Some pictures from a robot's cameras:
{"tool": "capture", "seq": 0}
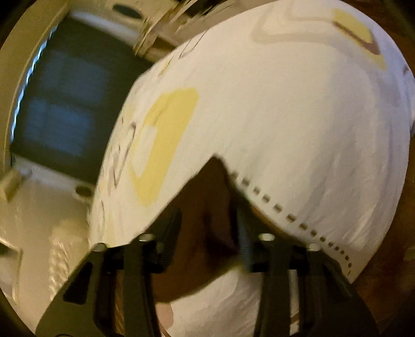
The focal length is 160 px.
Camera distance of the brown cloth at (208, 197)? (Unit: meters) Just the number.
0.130
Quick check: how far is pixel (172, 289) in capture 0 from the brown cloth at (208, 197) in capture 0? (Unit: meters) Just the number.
0.107
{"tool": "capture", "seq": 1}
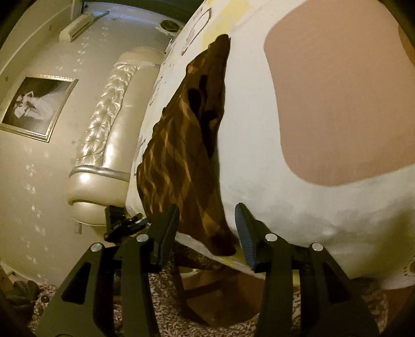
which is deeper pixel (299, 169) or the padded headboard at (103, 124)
padded headboard at (103, 124)
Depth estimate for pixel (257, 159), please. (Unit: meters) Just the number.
0.118
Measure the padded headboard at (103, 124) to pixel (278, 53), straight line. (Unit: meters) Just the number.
1.458
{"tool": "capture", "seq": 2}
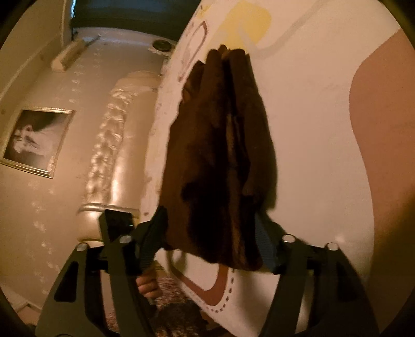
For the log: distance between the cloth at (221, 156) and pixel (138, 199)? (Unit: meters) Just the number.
1.107
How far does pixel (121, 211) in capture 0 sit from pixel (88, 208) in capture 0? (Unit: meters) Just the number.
2.425
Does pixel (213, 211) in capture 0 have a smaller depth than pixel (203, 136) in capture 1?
yes
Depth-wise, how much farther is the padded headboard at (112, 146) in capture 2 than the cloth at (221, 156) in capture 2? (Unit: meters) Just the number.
1.080
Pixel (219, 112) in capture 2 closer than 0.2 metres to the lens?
yes
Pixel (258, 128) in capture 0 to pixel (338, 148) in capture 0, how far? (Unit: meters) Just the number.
0.061
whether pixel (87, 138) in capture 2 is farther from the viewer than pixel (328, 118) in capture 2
yes
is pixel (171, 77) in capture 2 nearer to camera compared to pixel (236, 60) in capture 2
no
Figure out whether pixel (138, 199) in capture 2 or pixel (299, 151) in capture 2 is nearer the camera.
pixel (299, 151) in capture 2
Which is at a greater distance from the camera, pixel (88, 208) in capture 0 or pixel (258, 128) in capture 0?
pixel (88, 208) in capture 0
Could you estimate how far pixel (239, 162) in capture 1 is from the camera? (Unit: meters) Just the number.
0.135
